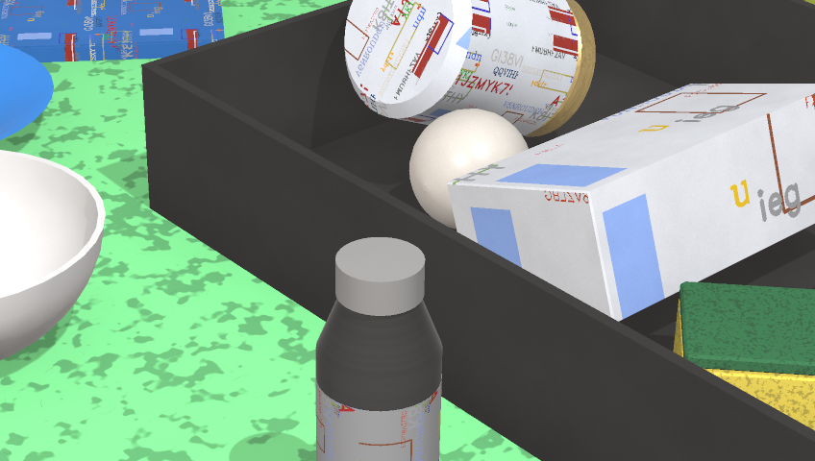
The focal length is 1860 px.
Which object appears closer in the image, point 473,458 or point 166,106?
point 473,458

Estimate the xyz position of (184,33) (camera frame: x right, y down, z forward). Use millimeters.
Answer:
(-126, -111, 1046)

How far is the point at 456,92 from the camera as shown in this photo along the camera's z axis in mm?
851

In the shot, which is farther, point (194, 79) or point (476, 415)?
point (194, 79)

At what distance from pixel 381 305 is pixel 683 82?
436 mm

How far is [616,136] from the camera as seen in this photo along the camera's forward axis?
2.666ft

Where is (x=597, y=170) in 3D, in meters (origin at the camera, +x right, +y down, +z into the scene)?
(0.078, -0.025, 0.760)

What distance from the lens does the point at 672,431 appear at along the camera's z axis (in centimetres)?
65.3

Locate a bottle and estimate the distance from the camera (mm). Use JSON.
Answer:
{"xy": [379, 359], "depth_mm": 618}

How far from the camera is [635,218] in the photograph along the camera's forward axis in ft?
2.451

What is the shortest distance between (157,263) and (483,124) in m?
0.161

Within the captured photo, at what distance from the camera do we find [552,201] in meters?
0.748

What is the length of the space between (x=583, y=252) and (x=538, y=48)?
163 mm

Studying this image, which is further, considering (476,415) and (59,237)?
(59,237)

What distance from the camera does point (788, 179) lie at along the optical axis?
2.642 feet

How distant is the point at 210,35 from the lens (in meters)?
1.044

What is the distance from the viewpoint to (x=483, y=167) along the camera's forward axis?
0.809 metres

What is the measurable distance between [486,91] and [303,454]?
0.224 meters
